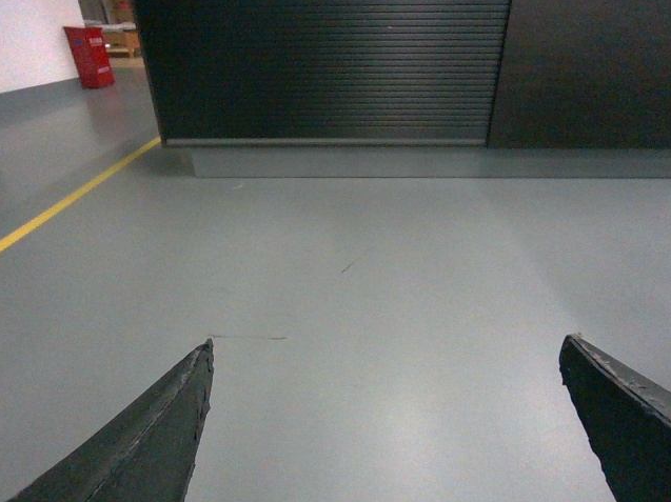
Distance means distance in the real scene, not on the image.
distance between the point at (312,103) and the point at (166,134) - 2.0 ft
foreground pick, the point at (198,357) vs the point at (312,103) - the point at (198,357)
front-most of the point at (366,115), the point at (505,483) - the point at (505,483)
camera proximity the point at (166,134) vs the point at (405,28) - the point at (405,28)
